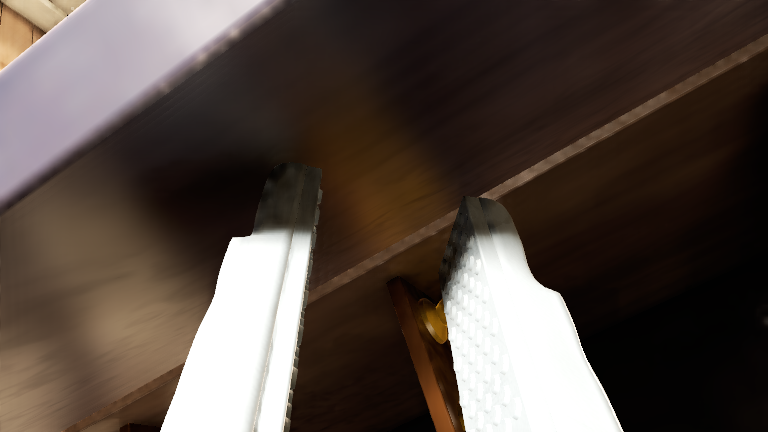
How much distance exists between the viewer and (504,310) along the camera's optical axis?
9.7cm

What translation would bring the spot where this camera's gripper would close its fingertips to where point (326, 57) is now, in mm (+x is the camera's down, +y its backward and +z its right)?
(-19, 55, -8)

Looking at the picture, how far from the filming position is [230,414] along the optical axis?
67mm

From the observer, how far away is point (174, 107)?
82 mm

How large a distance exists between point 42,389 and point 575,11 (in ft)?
0.85

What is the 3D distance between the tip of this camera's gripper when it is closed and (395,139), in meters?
0.02

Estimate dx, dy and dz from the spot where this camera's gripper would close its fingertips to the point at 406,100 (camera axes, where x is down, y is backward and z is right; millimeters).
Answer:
(-21, 14, 5)

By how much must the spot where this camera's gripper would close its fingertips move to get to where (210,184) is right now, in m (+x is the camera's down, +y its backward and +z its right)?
(-0.001, 0.027, -0.034)

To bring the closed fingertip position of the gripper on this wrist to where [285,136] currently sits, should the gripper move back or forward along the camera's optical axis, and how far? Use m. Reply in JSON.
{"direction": "back", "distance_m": 0.031}

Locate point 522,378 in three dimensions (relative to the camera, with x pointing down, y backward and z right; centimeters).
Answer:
(2.3, -8.4, 2.0)

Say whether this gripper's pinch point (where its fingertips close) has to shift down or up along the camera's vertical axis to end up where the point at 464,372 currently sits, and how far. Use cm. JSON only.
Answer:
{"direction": "down", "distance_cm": 3.3}

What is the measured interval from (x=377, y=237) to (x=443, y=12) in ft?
0.87

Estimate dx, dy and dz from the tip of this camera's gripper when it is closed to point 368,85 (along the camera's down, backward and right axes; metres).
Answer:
(-0.019, 0.035, -0.002)

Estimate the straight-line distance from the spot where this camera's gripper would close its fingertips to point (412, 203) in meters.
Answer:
0.15

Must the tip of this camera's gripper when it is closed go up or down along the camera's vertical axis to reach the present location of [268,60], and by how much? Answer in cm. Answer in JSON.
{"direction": "up", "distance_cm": 1.7}

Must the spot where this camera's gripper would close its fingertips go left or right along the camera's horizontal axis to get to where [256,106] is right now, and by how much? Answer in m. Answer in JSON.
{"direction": "left", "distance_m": 0.020}

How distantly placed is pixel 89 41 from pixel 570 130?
0.30m

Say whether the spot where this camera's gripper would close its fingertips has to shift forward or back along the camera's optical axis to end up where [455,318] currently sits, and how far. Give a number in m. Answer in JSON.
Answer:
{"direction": "back", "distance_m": 0.029}

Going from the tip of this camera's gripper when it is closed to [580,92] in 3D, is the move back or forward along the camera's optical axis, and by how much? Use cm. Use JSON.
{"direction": "forward", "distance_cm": 9.0}

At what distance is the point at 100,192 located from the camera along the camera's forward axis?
0.316 ft
